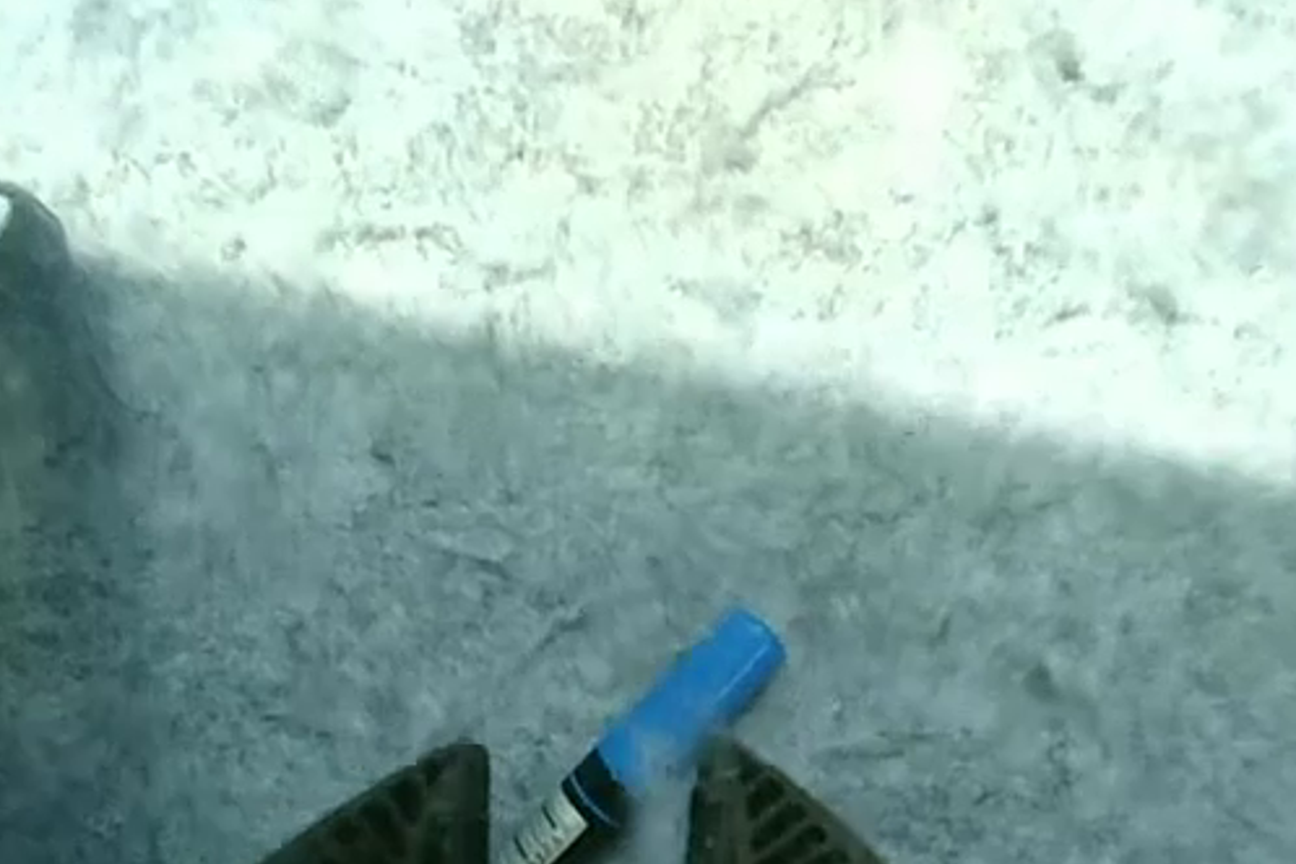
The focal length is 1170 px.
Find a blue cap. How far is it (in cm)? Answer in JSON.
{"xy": [729, 667], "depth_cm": 14.7}
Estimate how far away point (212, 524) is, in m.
0.17
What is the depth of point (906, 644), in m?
0.15
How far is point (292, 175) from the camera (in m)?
0.16
